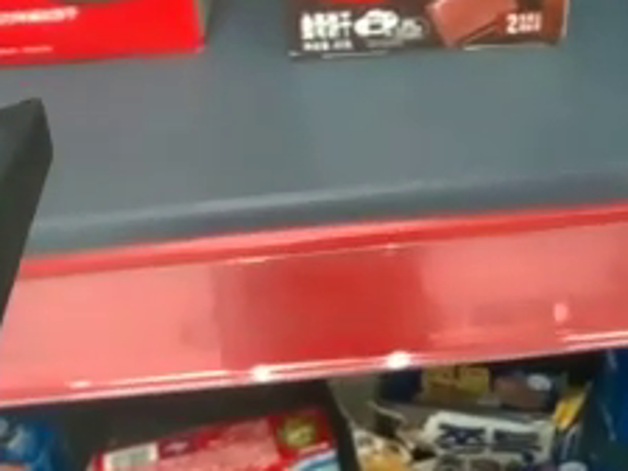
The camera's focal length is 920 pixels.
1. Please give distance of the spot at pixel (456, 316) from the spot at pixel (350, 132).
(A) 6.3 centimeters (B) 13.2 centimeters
A
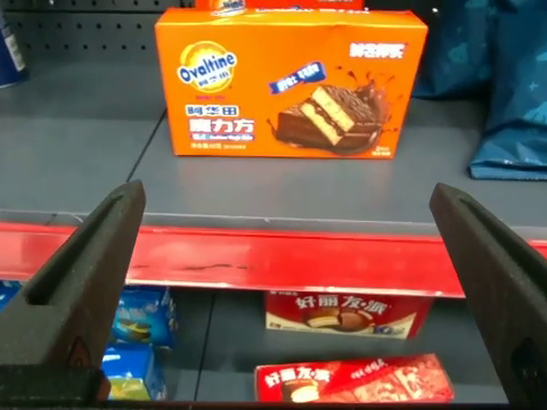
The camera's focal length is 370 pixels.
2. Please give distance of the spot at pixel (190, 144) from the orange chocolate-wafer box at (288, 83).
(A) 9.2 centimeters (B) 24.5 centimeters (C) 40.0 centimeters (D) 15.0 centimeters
A
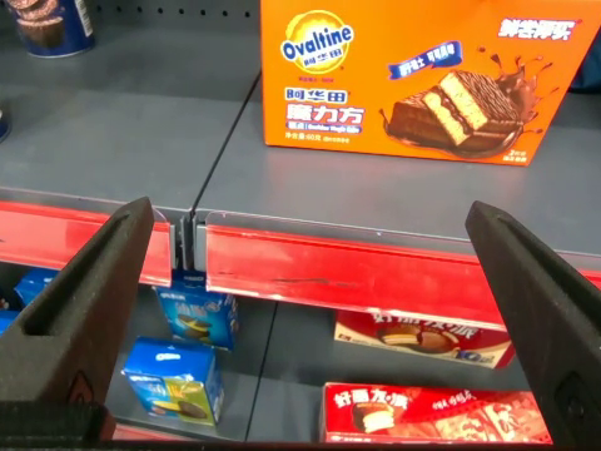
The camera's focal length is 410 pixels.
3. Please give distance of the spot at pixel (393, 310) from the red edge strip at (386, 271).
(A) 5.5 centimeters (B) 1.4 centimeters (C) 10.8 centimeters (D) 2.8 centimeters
D
